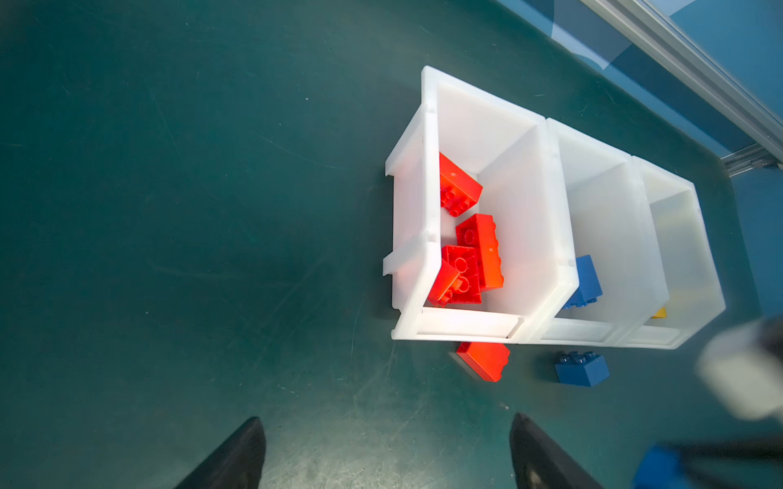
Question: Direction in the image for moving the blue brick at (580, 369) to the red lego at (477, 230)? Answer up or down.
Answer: up

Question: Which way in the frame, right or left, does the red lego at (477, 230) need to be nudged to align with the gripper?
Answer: left

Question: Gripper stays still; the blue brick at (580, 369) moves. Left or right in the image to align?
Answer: left

